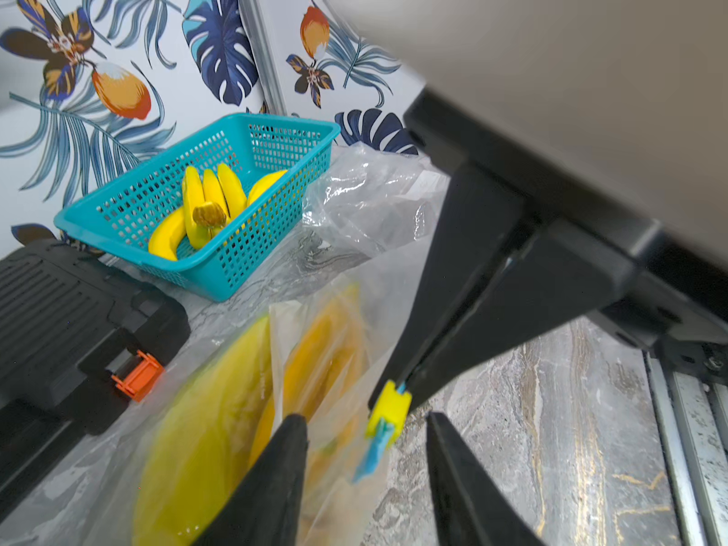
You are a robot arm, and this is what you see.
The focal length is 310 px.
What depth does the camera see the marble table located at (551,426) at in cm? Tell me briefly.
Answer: Around 28.1 cm.
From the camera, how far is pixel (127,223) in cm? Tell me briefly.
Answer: It's 46.8 cm away.
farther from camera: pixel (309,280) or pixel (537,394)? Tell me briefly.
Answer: Pixel (309,280) is deeper.
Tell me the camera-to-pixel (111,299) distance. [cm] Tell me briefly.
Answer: Estimated at 32.3 cm.
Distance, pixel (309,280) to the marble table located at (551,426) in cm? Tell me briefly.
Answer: Approximately 31.0 cm.
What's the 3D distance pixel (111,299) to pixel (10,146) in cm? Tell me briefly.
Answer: Roughly 27.2 cm in a straight line.
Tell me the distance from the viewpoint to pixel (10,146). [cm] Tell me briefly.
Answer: The camera is 39.2 cm from pixel (10,146).
